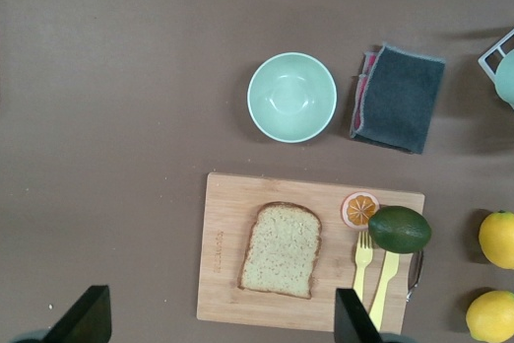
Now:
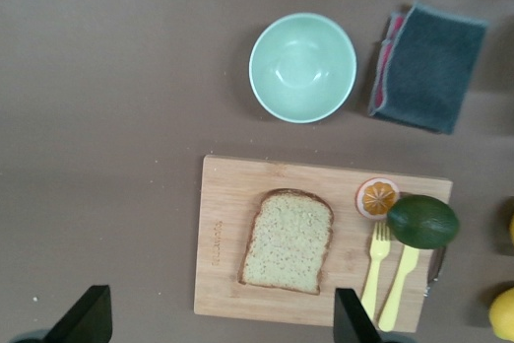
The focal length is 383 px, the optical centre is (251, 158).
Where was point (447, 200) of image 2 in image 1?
[421, 211]
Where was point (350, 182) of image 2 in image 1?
[335, 196]
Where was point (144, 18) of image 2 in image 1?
[159, 56]
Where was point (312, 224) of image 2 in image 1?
[303, 232]
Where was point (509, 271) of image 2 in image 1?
[481, 278]
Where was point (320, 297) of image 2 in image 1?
[311, 302]
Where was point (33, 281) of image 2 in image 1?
[50, 289]
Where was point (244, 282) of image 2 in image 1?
[243, 287]
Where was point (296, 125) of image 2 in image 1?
[288, 145]
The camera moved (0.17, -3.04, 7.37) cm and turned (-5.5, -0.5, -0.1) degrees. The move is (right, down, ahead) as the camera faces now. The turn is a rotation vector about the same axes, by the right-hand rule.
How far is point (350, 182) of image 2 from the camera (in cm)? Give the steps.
Same point in image 1: (335, 196)
Lens distortion: small
Without the rotation = (335, 196) rotated by (5.5, 0.5, 0.1) degrees = (338, 159)
Parallax in y = 159 − 182 = -23 px
Pixels from centre = 159 − 158 = 1 px
Depth = (focal length × move down − pixels from centre × move ahead) / parallax = (383 × (-3.04) − 1 × 7.37) / (-23) = (-1164.32 − 7.37) / (-23) = -1171.69 / (-23) = 50.9 cm
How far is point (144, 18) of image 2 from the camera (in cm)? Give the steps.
Same point in image 1: (159, 56)
Lens distortion: small
Without the rotation = (159, 56) rotated by (5.5, 0.5, 0.1) degrees = (160, 16)
Parallax in x = 160 − 144 = 16 px
Pixels from centre = 160 − 251 = -91 px
Depth = (focal length × move right − pixels from centre × move ahead) / parallax = (383 × 0.17 − (-91) × 7.37) / 16 = (65.11 − (-670.67)) / 16 = 735.78 / 16 = 46.0 cm
